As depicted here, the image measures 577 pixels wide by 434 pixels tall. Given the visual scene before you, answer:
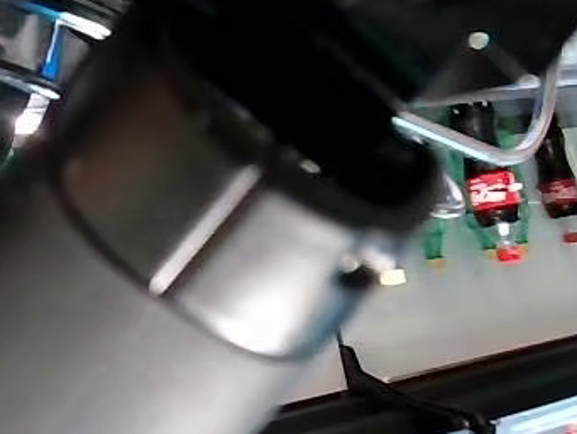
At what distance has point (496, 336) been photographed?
38.16 inches

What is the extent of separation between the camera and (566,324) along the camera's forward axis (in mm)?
1019

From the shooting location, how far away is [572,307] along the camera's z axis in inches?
40.63

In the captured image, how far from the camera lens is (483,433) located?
63.0 centimetres

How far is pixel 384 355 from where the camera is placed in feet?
2.939

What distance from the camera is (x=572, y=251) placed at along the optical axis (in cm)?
105.8

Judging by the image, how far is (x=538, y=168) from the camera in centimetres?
105.5

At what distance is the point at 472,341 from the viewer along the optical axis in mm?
952

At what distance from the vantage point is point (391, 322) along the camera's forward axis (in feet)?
2.993
